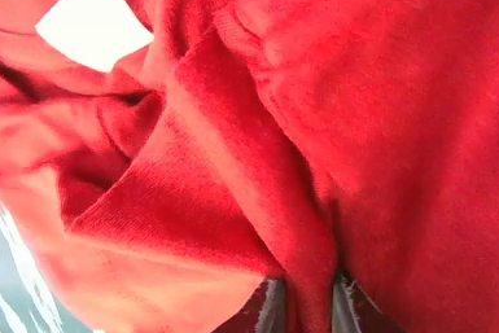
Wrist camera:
The estimated depth of the red cloth @ (397, 91) from the camera is 11 cm.
